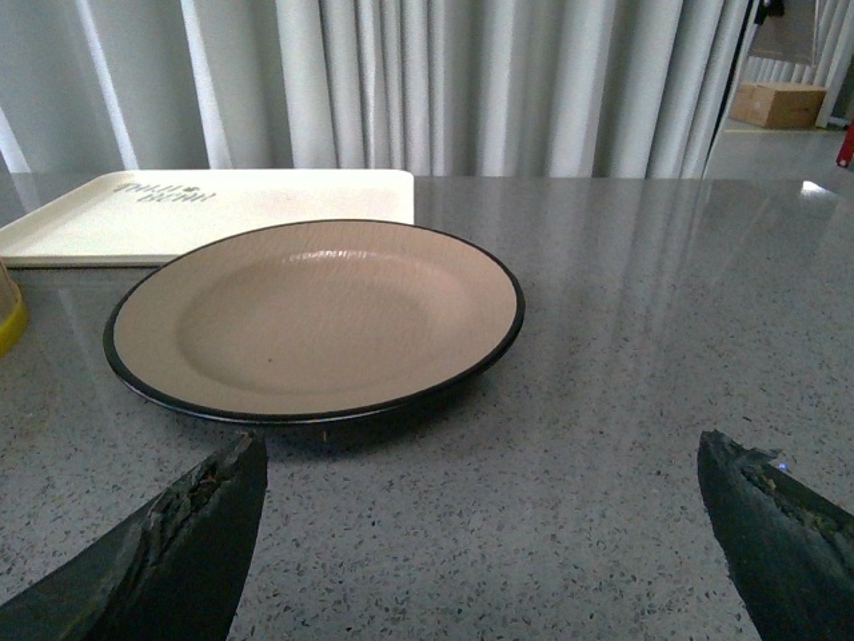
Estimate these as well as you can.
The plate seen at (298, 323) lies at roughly 0.33 m from the camera.
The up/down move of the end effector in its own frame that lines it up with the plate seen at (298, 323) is 0.09 m down.
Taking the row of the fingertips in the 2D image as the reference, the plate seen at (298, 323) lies above it.
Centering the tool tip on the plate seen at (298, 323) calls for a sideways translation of 0.09 m to the left.
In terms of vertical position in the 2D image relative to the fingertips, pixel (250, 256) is further up.
